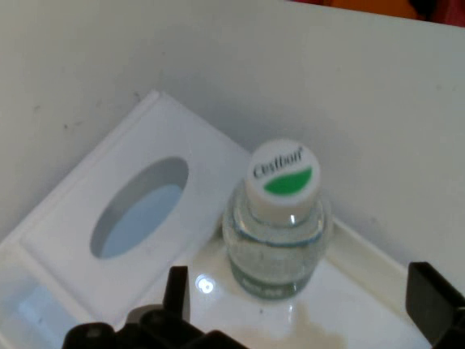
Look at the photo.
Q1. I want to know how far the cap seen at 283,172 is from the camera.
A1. 20.9 centimetres

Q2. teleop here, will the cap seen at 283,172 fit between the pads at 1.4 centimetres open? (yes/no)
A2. no

